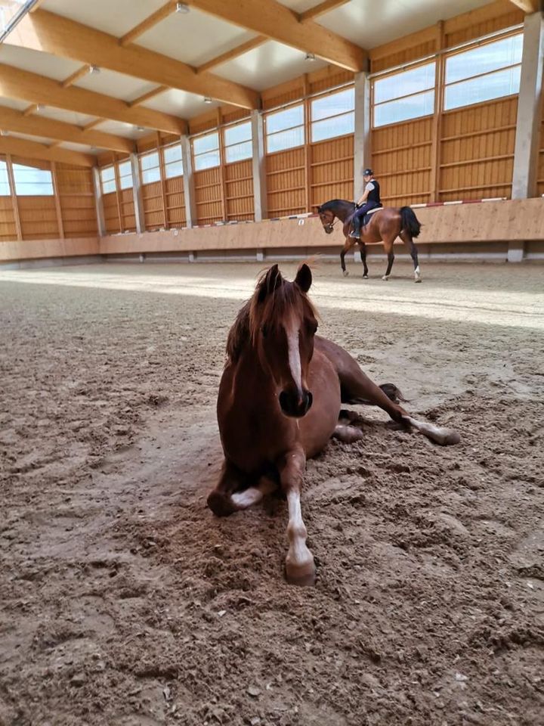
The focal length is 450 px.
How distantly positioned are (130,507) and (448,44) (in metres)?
17.8

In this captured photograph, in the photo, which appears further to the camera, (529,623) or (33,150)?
(33,150)

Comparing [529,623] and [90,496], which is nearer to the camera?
[529,623]

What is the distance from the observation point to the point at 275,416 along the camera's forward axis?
2.07 metres

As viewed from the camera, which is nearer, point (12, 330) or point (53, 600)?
point (53, 600)

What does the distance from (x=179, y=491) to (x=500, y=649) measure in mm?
1537

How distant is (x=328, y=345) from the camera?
3025mm

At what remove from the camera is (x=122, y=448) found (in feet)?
9.53

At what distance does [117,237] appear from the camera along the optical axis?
30.9m

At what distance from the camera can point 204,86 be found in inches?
720

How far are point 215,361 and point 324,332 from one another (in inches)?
65.6

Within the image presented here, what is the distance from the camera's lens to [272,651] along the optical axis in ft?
4.42

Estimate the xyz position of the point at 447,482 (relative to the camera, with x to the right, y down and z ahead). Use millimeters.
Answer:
(883, 602, 2285)

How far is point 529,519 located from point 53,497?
7.39 ft

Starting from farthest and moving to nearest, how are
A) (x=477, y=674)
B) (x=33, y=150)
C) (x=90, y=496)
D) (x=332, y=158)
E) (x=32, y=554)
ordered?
(x=33, y=150) → (x=332, y=158) → (x=90, y=496) → (x=32, y=554) → (x=477, y=674)

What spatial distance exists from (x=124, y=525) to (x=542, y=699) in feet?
5.35

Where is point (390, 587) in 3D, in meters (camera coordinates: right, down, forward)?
(0.41, 0.78, 1.59)

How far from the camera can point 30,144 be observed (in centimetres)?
2920

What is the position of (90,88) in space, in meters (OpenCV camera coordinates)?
(-8.17, -12.35, 20.45)

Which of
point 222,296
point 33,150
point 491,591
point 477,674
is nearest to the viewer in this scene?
point 477,674

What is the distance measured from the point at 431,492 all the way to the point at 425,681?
1054mm

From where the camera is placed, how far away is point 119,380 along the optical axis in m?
4.29

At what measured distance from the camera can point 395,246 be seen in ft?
59.1
